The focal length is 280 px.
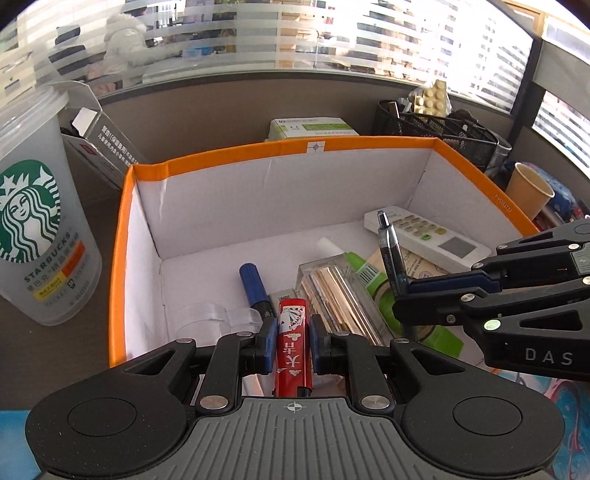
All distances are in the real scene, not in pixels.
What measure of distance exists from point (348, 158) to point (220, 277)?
15.0 cm

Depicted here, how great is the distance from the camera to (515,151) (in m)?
0.45

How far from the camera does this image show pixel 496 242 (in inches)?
7.95

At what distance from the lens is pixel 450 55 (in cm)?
28.7

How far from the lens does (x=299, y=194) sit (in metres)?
0.23

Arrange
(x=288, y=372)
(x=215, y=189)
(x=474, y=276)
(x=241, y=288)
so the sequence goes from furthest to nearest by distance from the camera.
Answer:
(x=241, y=288) → (x=215, y=189) → (x=474, y=276) → (x=288, y=372)

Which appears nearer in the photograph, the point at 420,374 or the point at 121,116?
the point at 420,374

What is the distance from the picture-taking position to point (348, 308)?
184 millimetres

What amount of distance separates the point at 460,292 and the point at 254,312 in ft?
0.46

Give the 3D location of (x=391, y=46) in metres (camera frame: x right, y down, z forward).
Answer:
(0.124, -0.272, 0.267)

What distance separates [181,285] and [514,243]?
10.08 inches

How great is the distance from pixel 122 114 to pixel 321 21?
244 millimetres

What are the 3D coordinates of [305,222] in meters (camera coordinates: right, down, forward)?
(0.009, -0.032, 0.264)

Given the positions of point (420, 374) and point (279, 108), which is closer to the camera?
point (420, 374)

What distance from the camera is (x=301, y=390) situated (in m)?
0.11

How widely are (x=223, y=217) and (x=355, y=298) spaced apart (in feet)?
0.41

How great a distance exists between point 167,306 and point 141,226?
6.9 cm

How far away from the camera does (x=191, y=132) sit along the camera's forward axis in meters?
0.28

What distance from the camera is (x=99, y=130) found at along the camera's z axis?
15.3 cm

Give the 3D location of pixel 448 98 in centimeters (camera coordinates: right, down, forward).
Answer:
(24.7, -25.3, 34.2)

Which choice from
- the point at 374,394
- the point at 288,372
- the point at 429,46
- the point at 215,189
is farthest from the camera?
the point at 429,46

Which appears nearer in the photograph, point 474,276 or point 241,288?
point 474,276

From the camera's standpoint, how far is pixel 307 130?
11.43 inches
